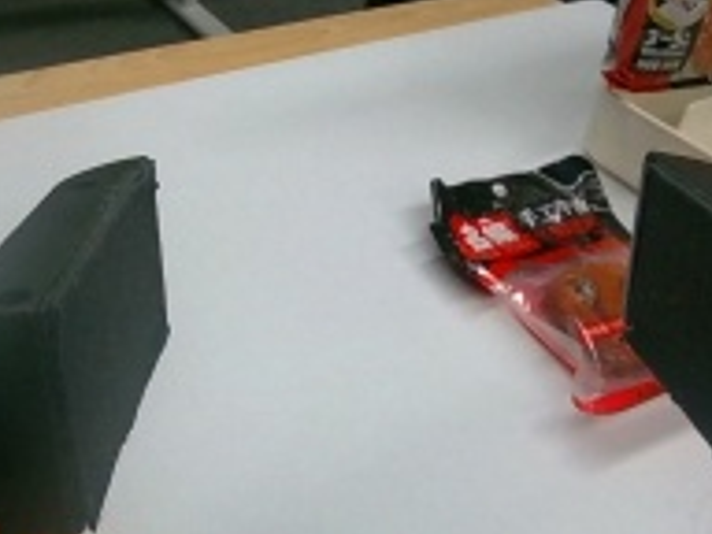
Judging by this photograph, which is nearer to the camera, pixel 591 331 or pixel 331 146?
pixel 591 331

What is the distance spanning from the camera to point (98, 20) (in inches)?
74.60

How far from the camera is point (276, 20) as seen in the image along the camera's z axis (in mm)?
2003

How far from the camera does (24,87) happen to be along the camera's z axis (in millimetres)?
463

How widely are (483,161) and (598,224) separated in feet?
0.260

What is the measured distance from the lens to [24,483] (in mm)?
77

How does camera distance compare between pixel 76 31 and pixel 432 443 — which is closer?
pixel 432 443

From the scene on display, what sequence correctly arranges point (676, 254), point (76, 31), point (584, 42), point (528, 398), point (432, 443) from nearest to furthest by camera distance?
point (676, 254), point (432, 443), point (528, 398), point (584, 42), point (76, 31)

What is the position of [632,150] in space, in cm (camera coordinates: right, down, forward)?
(15.5, -6.6, 45.2)

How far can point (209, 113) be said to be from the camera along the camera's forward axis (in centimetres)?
45.7

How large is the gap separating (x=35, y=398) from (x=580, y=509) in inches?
10.48

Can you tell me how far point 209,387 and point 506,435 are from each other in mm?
118

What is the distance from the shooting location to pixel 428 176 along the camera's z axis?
0.449 metres

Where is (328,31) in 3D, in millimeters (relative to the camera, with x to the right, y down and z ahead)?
(-20, -172, 582)

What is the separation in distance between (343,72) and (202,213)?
0.175 m

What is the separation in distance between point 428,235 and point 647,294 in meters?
0.305

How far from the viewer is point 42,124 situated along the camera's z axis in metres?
0.422

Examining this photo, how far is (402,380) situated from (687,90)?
24.6 cm

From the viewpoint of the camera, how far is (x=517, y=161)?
47.6 centimetres

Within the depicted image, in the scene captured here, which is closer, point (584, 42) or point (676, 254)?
point (676, 254)

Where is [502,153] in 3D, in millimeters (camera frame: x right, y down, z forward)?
(87, -68, 481)

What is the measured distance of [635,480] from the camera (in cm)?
31.8

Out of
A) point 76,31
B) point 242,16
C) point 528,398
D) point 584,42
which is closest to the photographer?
point 528,398
